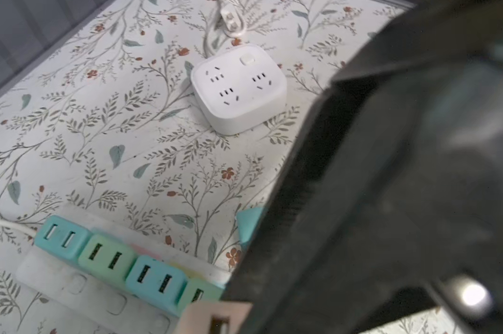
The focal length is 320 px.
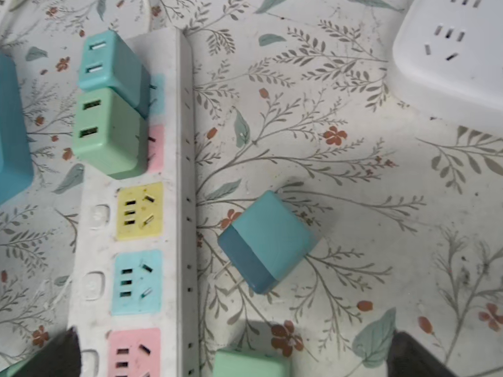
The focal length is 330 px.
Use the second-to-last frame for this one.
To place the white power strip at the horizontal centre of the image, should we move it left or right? right
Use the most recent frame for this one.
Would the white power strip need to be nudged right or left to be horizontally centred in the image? right
